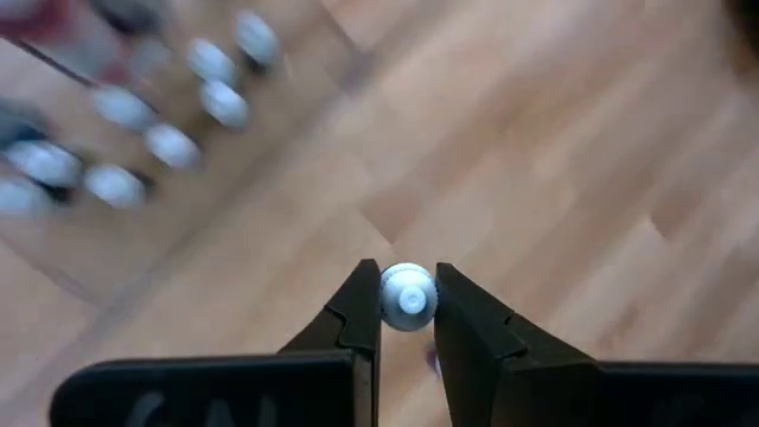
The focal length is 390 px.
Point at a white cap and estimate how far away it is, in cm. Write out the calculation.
Position in the image: (172, 147)
Opposite edges: (161, 159), (183, 133)
Apparent span = sqrt((183 - 161)**2 + (159 - 133)**2) = 34 px
Physical span ~ 1.7 cm
Depth = focal length * physical span / apparent span = 390 * 1.7 / 34 = 19.5 cm
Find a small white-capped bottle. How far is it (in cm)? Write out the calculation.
Position in the image: (409, 291)
Opposite edges: (409, 263), (409, 330)
Apparent span = 330 - 263 = 67 px
Physical span ~ 1.8 cm
Depth = focal length * physical span / apparent span = 390 * 1.8 / 67 = 10.5 cm
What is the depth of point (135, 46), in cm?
22.2
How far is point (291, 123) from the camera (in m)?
0.245
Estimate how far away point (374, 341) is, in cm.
6.4
